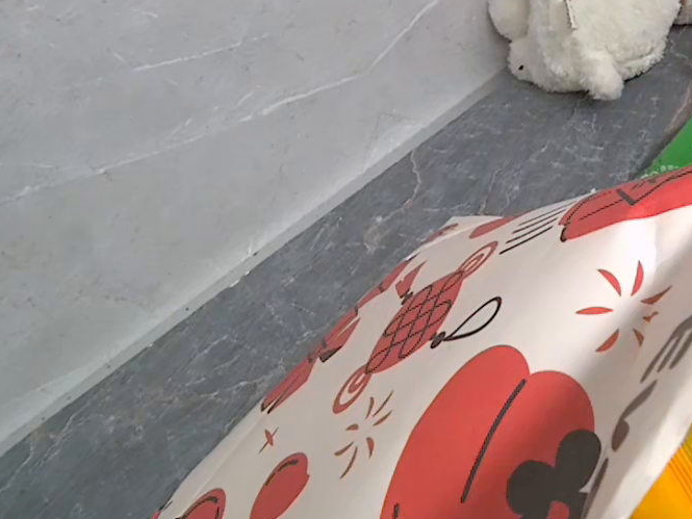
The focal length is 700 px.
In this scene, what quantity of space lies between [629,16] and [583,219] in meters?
0.41

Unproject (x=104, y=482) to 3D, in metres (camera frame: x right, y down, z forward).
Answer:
(-0.129, 0.119, 0.472)

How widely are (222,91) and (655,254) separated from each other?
441 millimetres

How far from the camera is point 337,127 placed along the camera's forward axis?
0.58m

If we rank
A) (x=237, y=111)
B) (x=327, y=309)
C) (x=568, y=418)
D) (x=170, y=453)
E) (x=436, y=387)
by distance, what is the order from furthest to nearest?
(x=237, y=111) > (x=327, y=309) > (x=170, y=453) > (x=436, y=387) > (x=568, y=418)

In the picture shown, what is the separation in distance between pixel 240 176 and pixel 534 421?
0.46m

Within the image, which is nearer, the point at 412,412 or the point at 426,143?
the point at 412,412

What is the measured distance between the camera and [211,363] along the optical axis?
1.654ft

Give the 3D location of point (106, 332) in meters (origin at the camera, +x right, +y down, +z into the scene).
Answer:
(-0.153, 0.046, 0.561)

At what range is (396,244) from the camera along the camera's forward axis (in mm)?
511

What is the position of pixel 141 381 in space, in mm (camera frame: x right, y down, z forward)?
(-122, 72, 518)

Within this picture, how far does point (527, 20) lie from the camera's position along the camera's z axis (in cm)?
57.1

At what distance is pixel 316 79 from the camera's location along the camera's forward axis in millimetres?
558

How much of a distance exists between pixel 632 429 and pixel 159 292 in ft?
1.64

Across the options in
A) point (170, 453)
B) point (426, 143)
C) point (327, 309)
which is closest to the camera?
point (170, 453)

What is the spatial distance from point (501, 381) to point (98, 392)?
43.7 centimetres

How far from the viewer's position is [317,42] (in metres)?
0.55

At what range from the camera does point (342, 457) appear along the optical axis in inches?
6.41

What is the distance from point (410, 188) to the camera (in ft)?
1.79

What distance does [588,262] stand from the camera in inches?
5.29

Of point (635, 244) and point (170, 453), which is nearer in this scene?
point (635, 244)

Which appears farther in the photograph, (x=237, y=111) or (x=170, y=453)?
(x=237, y=111)
